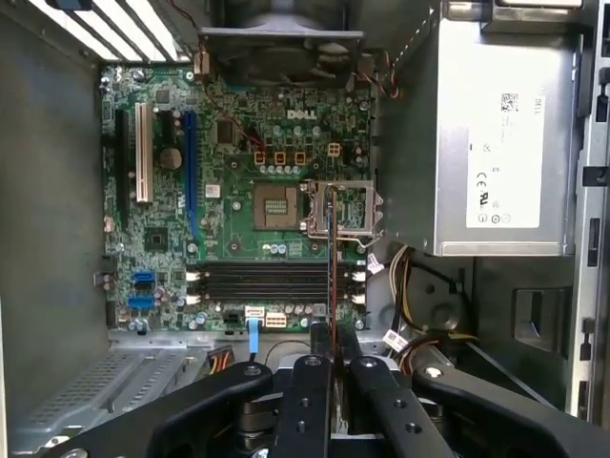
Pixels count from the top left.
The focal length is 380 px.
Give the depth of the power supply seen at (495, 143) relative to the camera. approx. 207 mm
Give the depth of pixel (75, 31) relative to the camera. approx. 277 mm
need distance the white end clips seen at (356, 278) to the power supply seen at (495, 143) approx. 168 mm
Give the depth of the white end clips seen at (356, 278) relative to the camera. approx. 337 mm
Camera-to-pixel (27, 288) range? approx. 251 mm
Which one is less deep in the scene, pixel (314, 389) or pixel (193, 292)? pixel (314, 389)
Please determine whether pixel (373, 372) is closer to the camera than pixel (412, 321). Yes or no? yes
